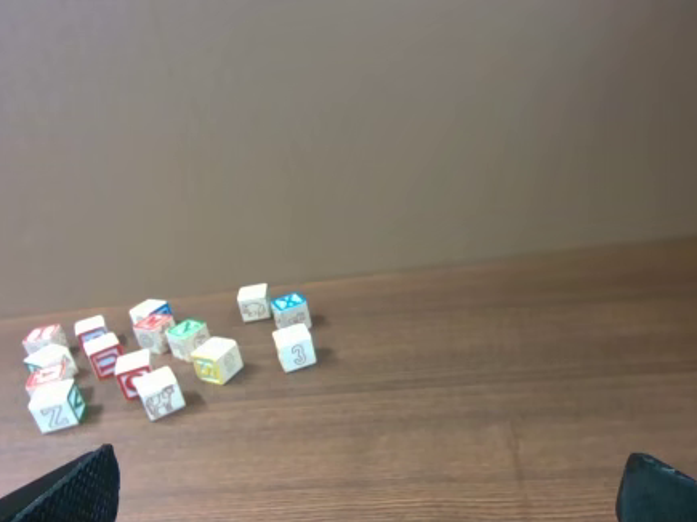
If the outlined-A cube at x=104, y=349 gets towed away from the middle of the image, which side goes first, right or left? left
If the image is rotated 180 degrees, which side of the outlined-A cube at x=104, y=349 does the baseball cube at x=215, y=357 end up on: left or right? left
